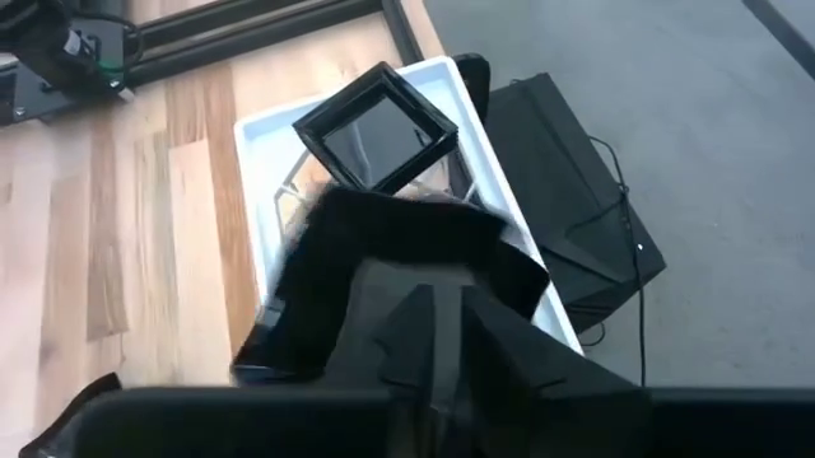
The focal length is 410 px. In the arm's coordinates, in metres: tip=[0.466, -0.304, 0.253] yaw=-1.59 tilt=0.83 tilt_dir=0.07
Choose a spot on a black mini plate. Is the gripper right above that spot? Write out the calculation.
Black mini plate: at (377, 134)
Going straight down, the gripper lands at: (453, 392)
Offset right in the image ≈ -0.035 m
Offset up in the image ≈ 0.114 m
Image right, in the arm's axes = (cos(yaw), sin(yaw)) = (cos(-1.59), sin(-1.59)) = (-0.019, -1.000)
Image up, in the arm's axes = (-sin(yaw), cos(yaw)) = (1.000, -0.019)
Move = offset right × image right + offset up × image up = -0.035 × (-0.019, -1.000) + 0.114 × (1.000, -0.019) = (0.115, 0.033) m
Target = tip + move = (0.466, -0.304) + (0.115, 0.033) = (0.581, -0.271) m
Distance to move = √(0.115² + 0.033²) = 0.120 m
Lined up (within 0.02 m)? 0.120 ≥ 0.02, so no
